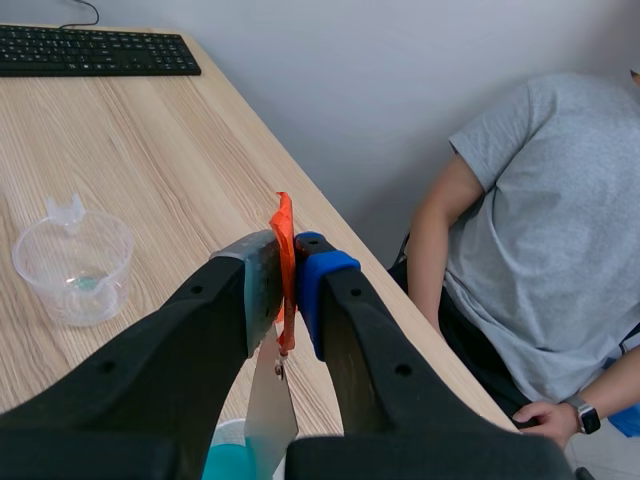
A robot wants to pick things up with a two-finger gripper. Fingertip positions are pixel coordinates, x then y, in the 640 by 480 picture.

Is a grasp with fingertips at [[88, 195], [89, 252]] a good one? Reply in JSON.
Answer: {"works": true}

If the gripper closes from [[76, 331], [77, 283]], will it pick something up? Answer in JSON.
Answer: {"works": true}

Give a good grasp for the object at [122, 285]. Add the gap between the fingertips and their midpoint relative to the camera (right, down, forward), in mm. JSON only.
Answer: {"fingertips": [[36, 327], [88, 284]], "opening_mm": 53, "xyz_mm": [-227, 58, 335]}

